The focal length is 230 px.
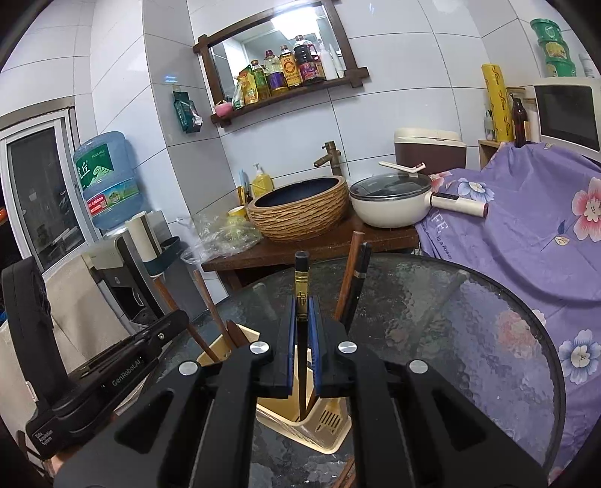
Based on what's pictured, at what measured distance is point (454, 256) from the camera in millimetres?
557

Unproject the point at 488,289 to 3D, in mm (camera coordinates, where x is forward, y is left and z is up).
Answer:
(343, -379, -95)

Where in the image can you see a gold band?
[301,288]

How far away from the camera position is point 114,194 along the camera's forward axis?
26.20 inches

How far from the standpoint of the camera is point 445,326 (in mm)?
324

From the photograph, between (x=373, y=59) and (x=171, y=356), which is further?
(x=373, y=59)

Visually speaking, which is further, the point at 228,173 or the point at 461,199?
the point at 228,173

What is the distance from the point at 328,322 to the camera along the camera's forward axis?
10.1 centimetres

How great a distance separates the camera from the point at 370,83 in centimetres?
81.8

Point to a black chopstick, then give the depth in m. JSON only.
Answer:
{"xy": [356, 279], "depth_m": 0.158}

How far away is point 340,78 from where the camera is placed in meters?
0.774

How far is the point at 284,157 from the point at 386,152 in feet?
1.596

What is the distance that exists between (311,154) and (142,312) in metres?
1.106

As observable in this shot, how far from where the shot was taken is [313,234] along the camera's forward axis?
30.54 inches

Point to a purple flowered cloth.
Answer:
[526, 232]

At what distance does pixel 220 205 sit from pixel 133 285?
1.775 feet

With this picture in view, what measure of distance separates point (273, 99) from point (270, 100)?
0.045ft

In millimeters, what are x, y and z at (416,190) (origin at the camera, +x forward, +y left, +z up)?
(604, -339, 153)

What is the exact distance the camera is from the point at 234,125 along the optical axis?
1.036 meters
